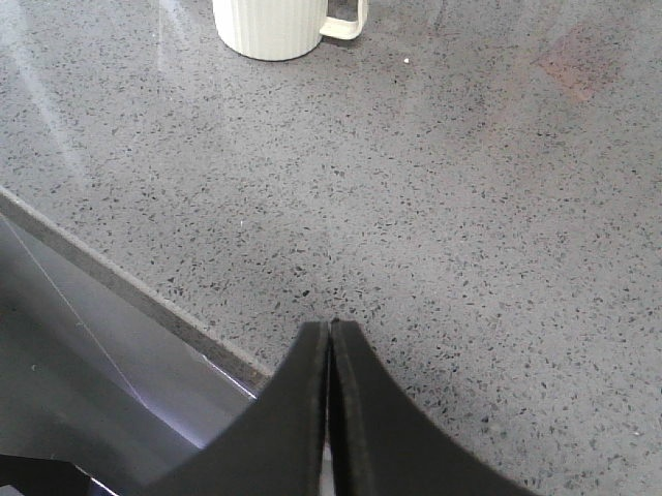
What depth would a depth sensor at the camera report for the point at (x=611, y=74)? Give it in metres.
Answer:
0.366 meters
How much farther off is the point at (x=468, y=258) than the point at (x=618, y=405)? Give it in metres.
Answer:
0.039 meters
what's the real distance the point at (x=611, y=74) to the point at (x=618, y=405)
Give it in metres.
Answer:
0.247 meters
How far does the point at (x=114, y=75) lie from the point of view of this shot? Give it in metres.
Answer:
0.325 meters
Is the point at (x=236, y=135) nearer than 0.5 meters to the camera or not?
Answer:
yes
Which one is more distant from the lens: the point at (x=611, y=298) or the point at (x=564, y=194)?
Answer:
the point at (x=564, y=194)
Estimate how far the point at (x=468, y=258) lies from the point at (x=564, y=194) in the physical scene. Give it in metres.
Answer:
0.080 meters
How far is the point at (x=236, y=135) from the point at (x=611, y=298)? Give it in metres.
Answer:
0.222 meters
